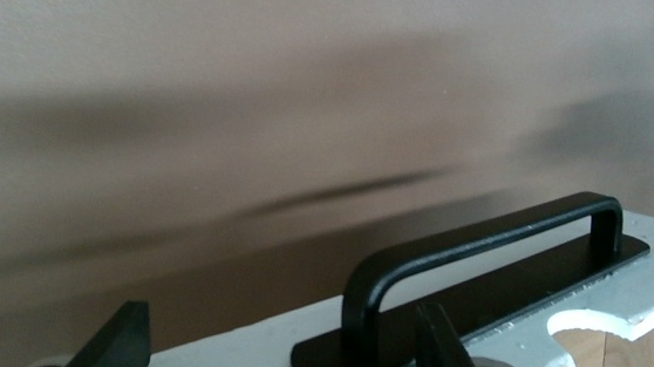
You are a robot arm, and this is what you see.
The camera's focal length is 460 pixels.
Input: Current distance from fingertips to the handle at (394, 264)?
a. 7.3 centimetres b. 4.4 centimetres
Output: b
